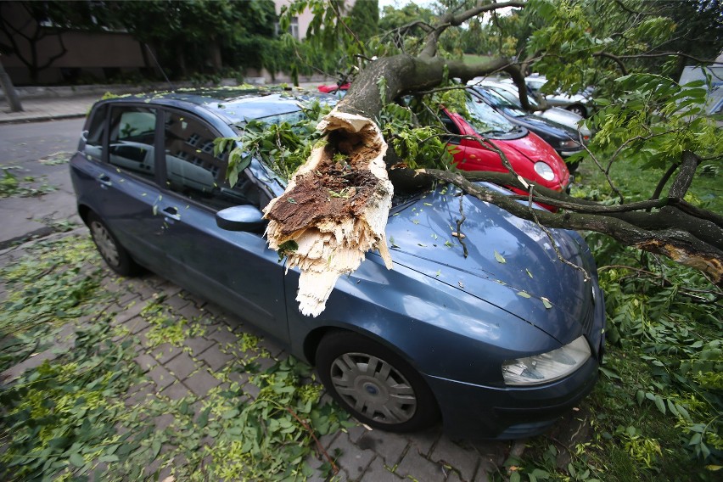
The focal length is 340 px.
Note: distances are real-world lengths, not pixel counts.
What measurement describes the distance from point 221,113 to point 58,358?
2.23 meters

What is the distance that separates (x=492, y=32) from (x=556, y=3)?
1.76 m

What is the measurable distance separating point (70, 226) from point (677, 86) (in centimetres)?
611

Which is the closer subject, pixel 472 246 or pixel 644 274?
pixel 472 246

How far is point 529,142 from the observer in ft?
15.3

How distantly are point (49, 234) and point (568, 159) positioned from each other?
5732 mm

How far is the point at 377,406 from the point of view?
201 cm

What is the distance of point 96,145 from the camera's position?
10.7ft

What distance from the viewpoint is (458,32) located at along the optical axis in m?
5.46

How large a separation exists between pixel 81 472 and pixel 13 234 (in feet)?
12.6

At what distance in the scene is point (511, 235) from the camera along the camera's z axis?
7.21ft

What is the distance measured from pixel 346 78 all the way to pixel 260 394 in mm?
3229

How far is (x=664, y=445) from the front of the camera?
78.1 inches

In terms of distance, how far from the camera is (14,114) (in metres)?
10.2

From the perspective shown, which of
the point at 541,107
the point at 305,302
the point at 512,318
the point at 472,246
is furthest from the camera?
the point at 541,107

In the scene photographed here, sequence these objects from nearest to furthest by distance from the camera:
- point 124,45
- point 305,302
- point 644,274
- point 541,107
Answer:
point 305,302, point 644,274, point 541,107, point 124,45

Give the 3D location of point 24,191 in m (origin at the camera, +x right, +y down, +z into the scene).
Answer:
(-5.20, -0.77, 5.31)

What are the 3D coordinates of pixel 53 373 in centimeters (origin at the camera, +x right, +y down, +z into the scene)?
(-219, 94, 244)

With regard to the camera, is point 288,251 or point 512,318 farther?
point 512,318

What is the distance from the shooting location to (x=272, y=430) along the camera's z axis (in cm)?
206

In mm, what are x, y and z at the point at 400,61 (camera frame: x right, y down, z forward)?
(336, -1527, 2930)

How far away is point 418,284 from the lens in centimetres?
171
